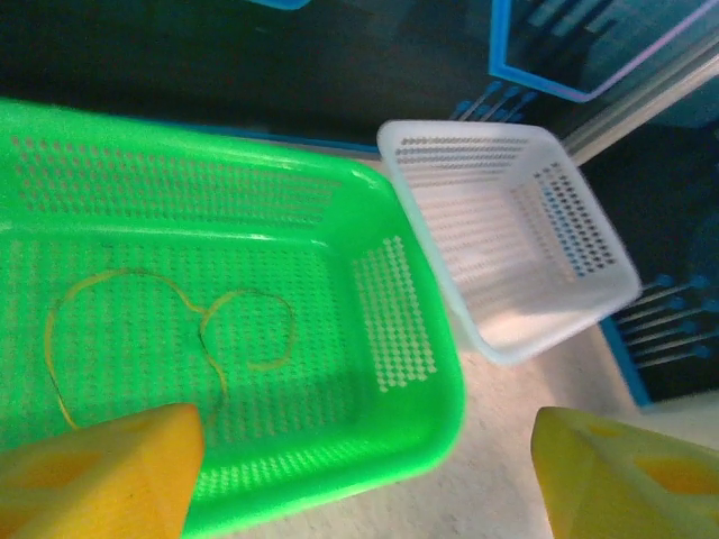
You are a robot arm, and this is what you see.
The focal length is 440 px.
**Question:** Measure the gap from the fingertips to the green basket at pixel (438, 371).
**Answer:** about 28.3 cm

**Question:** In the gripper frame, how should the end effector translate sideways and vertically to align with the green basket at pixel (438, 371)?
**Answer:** right by 6.1 cm / down by 16.8 cm

